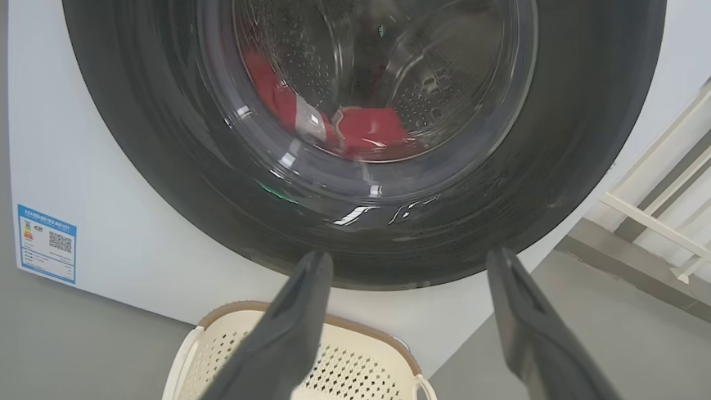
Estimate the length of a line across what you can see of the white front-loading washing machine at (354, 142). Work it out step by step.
True size ≈ 68.6 cm
Opposite edges: (10, 142), (650, 142)
Size in pixels = 650 − 10 = 640 px
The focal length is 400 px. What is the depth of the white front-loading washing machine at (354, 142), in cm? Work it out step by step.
Distance = focal length × true size / size in pixels = 400 × 68.6 / 640 = 42.9 cm
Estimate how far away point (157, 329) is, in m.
0.574
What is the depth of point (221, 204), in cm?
41.2
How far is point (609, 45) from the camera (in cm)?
32.5
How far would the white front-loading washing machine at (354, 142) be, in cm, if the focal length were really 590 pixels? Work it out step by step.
Distance = focal length × true size / size in pixels = 590 × 68.6 / 640 = 63.2 cm
